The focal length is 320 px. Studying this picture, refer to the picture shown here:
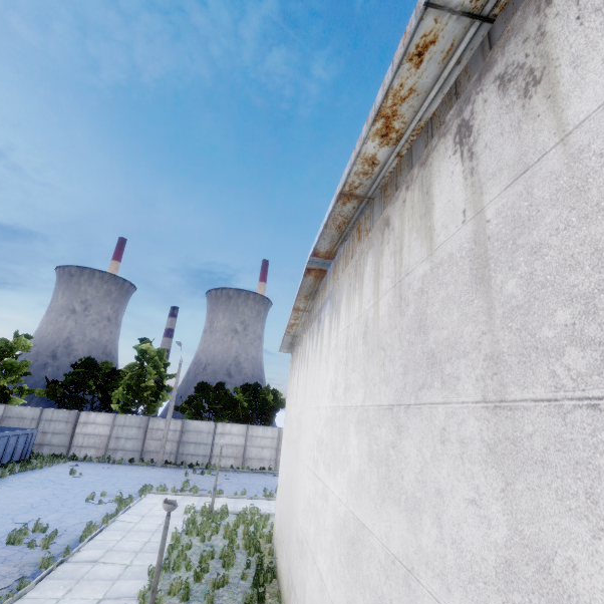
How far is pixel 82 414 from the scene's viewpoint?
28159mm

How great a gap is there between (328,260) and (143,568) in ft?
37.7

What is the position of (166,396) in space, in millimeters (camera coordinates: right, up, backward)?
(-14019, -9834, -33450)

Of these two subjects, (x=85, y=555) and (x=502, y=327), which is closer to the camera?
(x=502, y=327)

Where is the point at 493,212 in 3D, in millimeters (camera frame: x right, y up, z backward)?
(1361, 637, -2258)

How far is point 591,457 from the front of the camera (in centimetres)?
138

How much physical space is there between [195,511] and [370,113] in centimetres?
1732

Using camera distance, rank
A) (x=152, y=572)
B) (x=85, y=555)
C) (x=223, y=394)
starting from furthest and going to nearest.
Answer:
(x=223, y=394)
(x=85, y=555)
(x=152, y=572)

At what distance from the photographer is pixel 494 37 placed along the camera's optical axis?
2533 millimetres

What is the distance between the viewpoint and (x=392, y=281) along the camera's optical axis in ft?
12.9

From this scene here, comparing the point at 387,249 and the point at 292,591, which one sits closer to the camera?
the point at 387,249

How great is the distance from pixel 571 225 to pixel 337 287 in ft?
18.0

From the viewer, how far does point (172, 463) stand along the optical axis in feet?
89.6

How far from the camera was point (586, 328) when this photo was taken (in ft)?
4.87

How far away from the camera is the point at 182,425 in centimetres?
2874

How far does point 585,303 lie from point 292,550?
9.44 m

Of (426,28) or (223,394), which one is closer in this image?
(426,28)

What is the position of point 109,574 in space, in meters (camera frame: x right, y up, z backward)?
(-5.87, -8.36, -9.88)

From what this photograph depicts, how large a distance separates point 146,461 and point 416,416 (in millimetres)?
31316

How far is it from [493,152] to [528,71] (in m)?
0.49

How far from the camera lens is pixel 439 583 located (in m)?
2.28

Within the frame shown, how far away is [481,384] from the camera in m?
2.14

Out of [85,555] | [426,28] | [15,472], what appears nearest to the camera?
[426,28]
